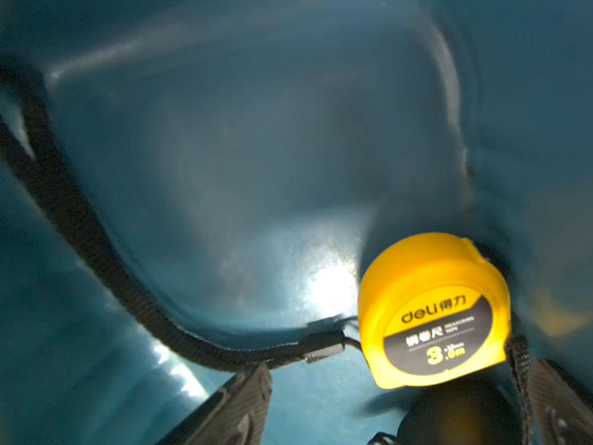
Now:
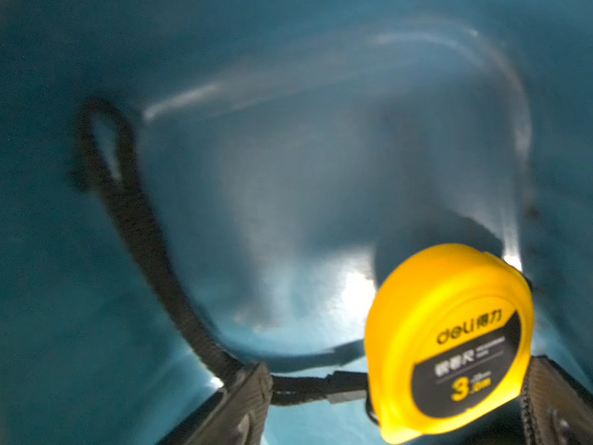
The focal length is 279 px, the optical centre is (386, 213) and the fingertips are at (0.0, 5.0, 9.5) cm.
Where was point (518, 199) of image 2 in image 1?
[455, 161]
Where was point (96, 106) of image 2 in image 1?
out of view
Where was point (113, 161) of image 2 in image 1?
[24, 136]
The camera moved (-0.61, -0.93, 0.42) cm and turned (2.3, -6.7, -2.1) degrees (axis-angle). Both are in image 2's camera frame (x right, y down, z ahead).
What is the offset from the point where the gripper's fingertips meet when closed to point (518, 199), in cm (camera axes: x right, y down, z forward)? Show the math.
Match in image 1: (455, 161)
Lens distortion: small, but non-square pixels can throw off triangulation
Depth ≈ 9.5 cm
Right of the camera = (x − centre x) × depth ÷ focal length = (518 − 386) × 9.5 ÷ 279 = 4.5 cm
Down from the camera = (y − centre y) × depth ÷ focal length = (199 − 213) × 9.5 ÷ 279 = -0.5 cm
From the fingertips = (right, down, depth) − fingertips = (4.5, -0.5, 9.5) − (0.0, 5.0, 9.5) = (4.5, -5.5, 0.0) cm
Is that point where the fingertips would close? no
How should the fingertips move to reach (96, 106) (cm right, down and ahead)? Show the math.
Match in image 1: out of view, so can't triangulate
Depth ≈ 7.9 cm
Right of the camera ≈ -8.3 cm
Down from the camera ≈ -2.8 cm
From the fingertips = (right, down, depth) − fingertips = (-8.3, -2.8, 7.9) − (0.0, 5.0, 9.5) = (-8.3, -7.8, -1.6) cm
Is that point where the fingertips would close? no
